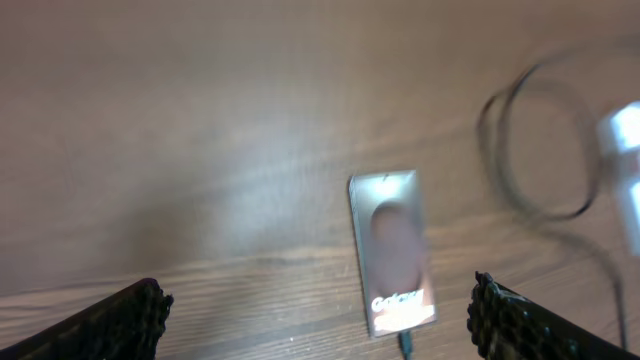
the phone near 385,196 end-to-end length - 162 mm
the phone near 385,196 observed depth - 345 mm
